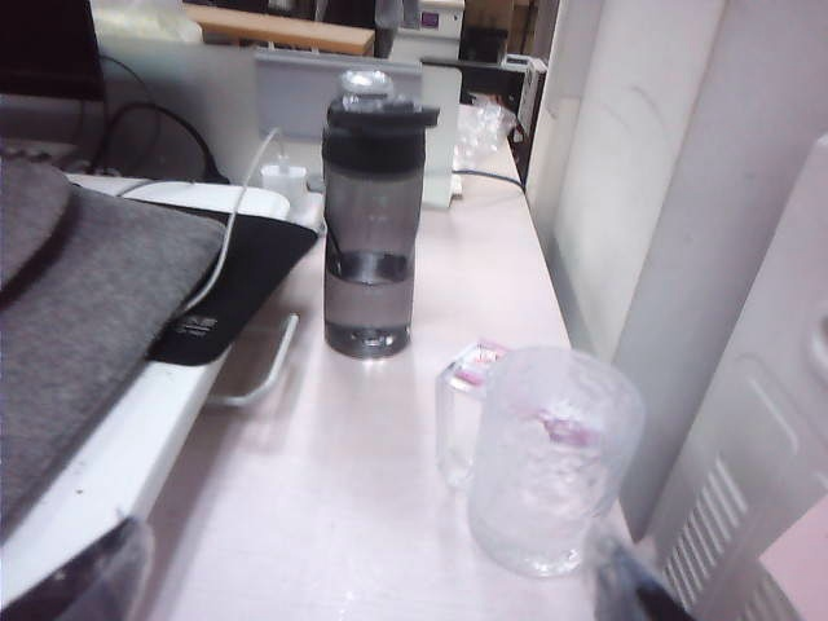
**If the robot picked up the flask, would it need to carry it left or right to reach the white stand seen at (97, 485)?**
left

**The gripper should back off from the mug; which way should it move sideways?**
left

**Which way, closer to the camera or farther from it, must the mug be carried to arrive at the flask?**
farther

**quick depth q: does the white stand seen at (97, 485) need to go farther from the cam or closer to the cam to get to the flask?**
farther

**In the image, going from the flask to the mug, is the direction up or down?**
down

